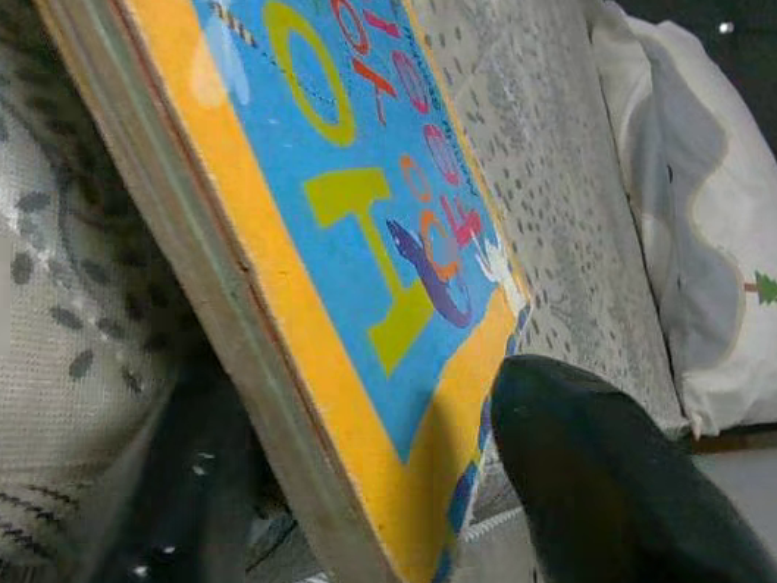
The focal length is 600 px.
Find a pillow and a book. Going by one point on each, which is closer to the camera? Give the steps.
Pillow: at (726, 251), depth: about 79.8 cm
Book: at (282, 129), depth: about 9.6 cm
Comparison: 9.6 < 79.8
Answer: book
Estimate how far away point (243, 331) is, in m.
0.08
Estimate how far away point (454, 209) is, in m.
0.18
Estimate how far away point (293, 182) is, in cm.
9.3
